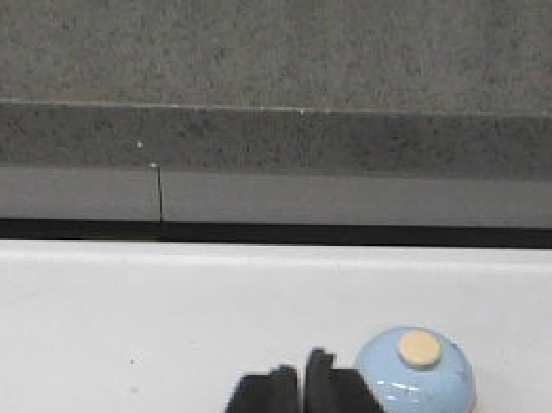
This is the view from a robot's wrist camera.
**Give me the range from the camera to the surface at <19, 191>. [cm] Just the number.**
53.7

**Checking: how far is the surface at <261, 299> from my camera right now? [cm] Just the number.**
51.4

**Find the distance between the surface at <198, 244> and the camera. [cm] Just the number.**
55.3

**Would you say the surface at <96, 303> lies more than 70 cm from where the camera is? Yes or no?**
No

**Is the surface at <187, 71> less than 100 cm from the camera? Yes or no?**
Yes

